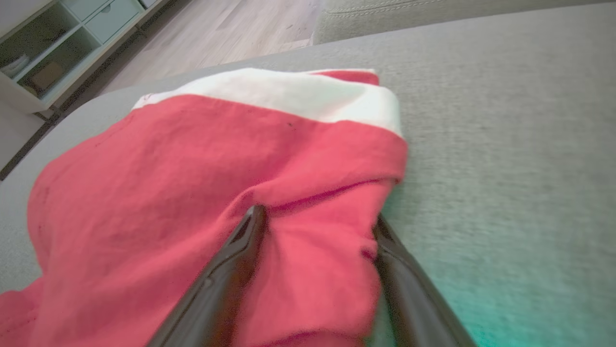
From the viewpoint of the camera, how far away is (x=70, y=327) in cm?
7.4

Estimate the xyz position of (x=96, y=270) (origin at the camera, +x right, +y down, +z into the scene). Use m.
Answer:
(-0.074, 0.027, 0.080)

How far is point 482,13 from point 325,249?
0.34 metres

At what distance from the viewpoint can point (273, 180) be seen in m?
0.10

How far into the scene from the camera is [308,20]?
42.08 inches

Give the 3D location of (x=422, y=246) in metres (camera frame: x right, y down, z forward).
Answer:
(0.041, 0.019, 0.085)

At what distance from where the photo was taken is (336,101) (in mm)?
102

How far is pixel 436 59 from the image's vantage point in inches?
5.70

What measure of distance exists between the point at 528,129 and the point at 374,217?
0.257ft

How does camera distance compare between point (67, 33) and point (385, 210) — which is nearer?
point (385, 210)

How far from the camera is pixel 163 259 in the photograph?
0.276 feet

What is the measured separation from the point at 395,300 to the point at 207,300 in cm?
5.4

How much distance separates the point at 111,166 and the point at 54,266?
0.04 meters

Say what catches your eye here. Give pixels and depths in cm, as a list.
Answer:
- garment (169,182): 9.3 cm

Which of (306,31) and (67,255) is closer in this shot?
(67,255)

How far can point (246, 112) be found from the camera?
10.5cm

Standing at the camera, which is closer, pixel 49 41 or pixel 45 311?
pixel 45 311

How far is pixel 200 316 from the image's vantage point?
62 millimetres
